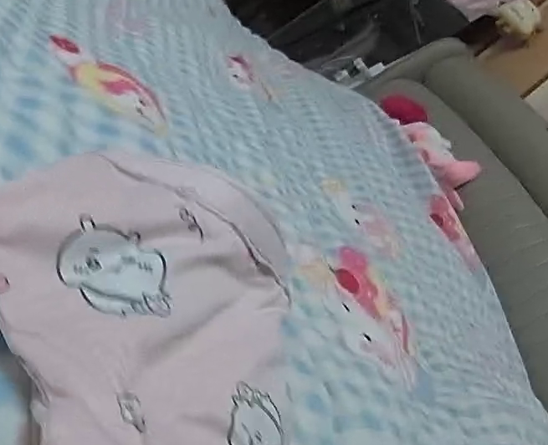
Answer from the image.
Between the spot at [55, 153] and the spot at [483, 373], the object deeper in the scene is the spot at [483, 373].
Taking depth into account, the spot at [483, 373] and the spot at [515, 119] are 94cm apart.
In this image, the depth of the spot at [515, 119] is roughly 138cm.
By my estimate, the spot at [425, 42] is 256cm from the camera.
The estimated depth of the spot at [337, 310] from the camera is 46cm.
The range from the camera to the spot at [94, 88] is 36cm.
Measured from the camera, the spot at [421, 184] is 108cm away.
